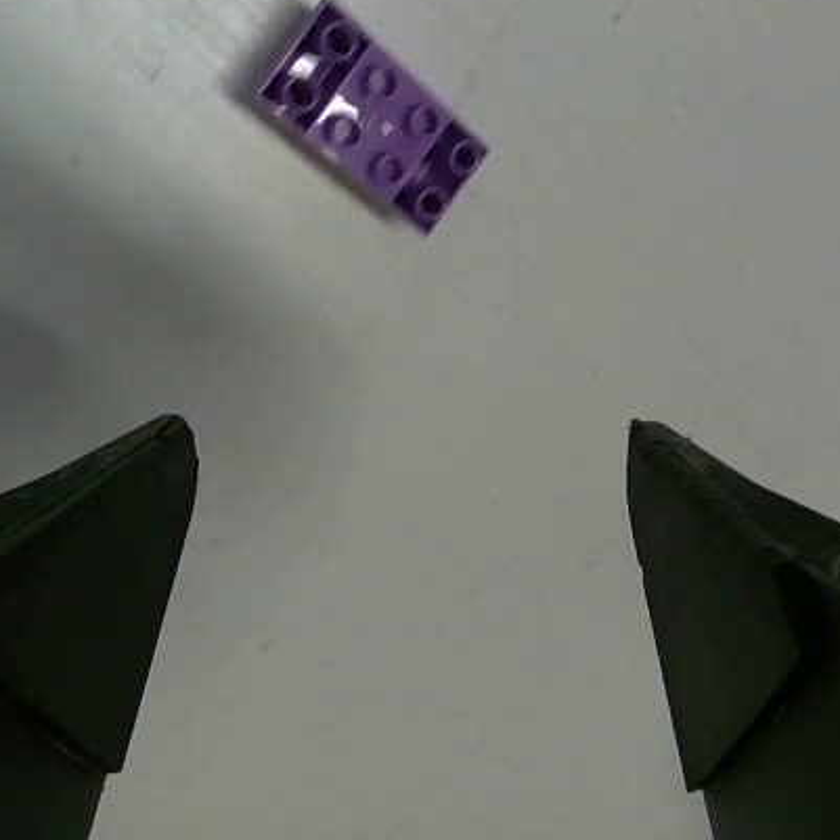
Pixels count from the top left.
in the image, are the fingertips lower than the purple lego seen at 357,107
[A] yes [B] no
A
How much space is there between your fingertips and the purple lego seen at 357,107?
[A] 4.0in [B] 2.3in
A
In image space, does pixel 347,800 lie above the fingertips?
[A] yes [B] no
B
